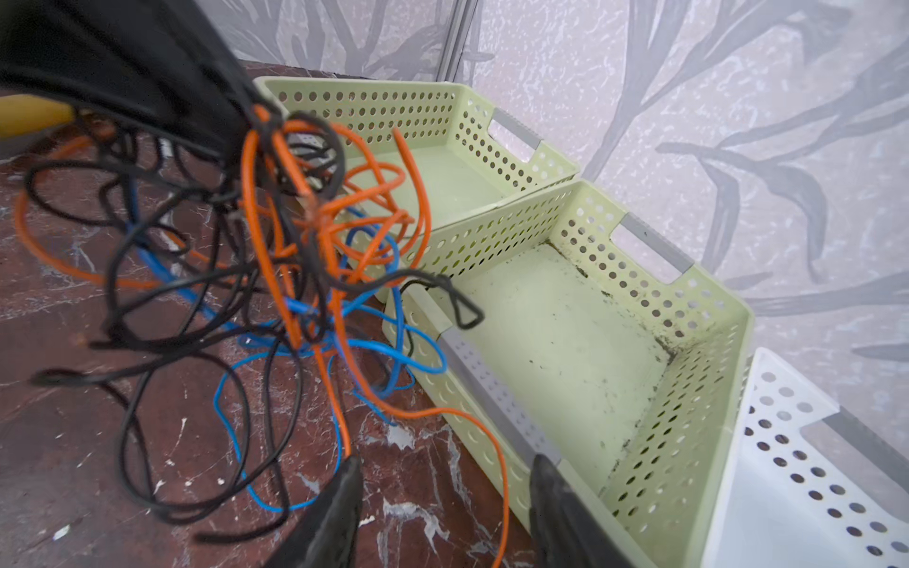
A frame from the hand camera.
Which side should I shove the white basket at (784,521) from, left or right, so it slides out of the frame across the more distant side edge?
right
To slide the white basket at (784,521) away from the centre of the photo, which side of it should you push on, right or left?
left
